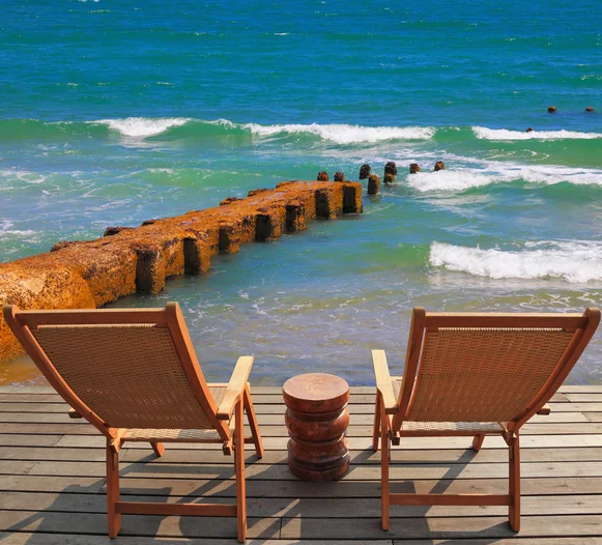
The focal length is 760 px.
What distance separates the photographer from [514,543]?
3670 mm

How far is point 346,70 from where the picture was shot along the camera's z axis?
131 ft

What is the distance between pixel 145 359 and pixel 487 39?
4983 cm

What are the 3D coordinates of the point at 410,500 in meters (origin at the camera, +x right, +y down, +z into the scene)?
(0.55, 1.15, 3.80)

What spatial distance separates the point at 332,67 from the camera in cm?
4110

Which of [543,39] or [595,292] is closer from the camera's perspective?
[595,292]

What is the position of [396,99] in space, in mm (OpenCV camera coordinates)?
(4234, -7662, 33631)

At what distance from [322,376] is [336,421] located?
315 millimetres

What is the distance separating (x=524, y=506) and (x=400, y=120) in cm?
2664

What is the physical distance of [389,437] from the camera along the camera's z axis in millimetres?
3937

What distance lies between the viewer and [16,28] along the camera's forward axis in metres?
54.6

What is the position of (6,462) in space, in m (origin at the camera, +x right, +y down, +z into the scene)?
(-1.76, 1.14, 4.55)

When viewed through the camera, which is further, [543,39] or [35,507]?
[543,39]

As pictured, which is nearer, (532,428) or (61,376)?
(61,376)

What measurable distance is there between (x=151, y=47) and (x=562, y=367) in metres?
48.0

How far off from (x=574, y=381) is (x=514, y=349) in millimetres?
3933

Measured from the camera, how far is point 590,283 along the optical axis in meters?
10.2

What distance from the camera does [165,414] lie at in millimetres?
3777

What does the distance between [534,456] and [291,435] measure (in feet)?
4.79

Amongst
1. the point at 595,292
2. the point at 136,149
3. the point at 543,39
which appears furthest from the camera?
the point at 543,39

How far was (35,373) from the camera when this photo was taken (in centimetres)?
706

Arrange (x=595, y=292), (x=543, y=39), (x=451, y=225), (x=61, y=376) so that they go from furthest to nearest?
(x=543, y=39), (x=451, y=225), (x=595, y=292), (x=61, y=376)

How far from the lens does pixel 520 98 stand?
33113mm
